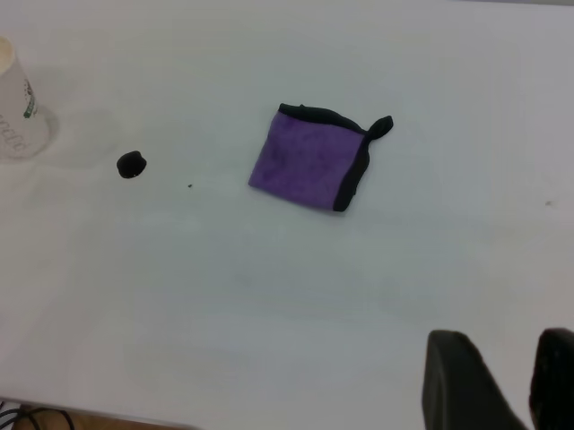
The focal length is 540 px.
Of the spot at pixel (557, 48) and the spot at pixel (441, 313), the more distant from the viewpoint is the spot at pixel (557, 48).
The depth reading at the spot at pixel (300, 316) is 50.5 cm.
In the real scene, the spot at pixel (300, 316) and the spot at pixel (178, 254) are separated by 14.0 cm, point to point.
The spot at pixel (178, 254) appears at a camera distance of 54.7 cm.
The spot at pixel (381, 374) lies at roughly 47.4 cm from the camera.
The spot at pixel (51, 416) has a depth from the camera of 48.3 cm.
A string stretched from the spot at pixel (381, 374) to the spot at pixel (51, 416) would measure 29.1 cm.
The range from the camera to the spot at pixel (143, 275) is 53.8 cm.
